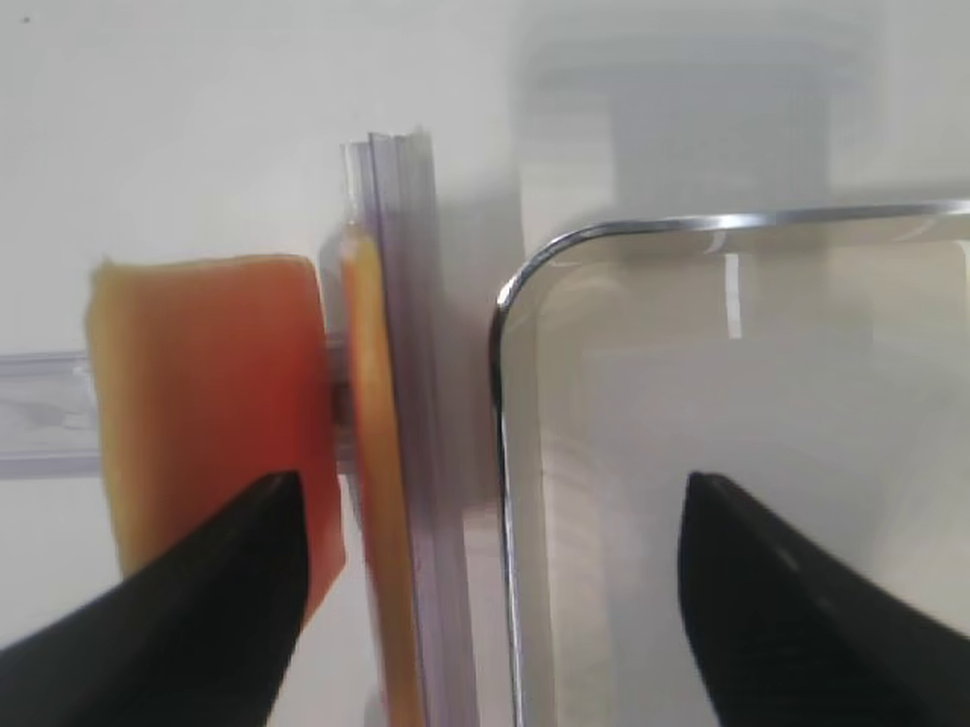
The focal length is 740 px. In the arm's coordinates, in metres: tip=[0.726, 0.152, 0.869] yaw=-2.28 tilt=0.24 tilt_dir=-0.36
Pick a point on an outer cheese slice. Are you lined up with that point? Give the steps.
Outer cheese slice: at (209, 355)
Spot straight below the gripper: (511, 393)
Gap right in the picture ≈ -0.047 m
Gap up in the picture ≈ 0.024 m
Picture right, in the arm's axes = (cos(yaw), sin(yaw)) = (cos(-2.28), sin(-2.28)) = (-0.651, -0.759)
Picture up, in the arm's axes = (-sin(yaw), cos(yaw)) = (0.759, -0.651)
Move = gap right × picture right + gap up × picture up = -0.047 × (-0.651, -0.759) + 0.024 × (0.759, -0.651) = (0.049, 0.020) m
Goal = tip + move = (0.726, 0.152) + (0.049, 0.020) = (0.775, 0.172) m
Distance to move = √(0.049² + 0.020²) = 0.053 m
Lined up (within 0.02 m)? 0.053 ≥ 0.02, so no
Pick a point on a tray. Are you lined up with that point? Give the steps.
Tray: at (782, 352)
Spot straight below the gripper: (511, 393)
Gap right in the picture ≈ 0.069 m
Gap up in the picture ≈ 0.012 m
Picture right, in the arm's axes = (cos(yaw), sin(yaw)) = (cos(-2.28), sin(-2.28)) = (-0.651, -0.759)
Picture up, in the arm's axes = (-sin(yaw), cos(yaw)) = (0.759, -0.651)
Move = gap right × picture right + gap up × picture up = 0.069 × (-0.651, -0.759) + 0.012 × (0.759, -0.651) = (-0.036, -0.060) m
Goal = tip + move = (0.726, 0.152) + (-0.036, -0.060) = (0.690, 0.092) m
Distance to move = √((-0.036)² + (-0.060)²) = 0.070 m
Lined up (within 0.02 m)? 0.070 ≥ 0.02, so no
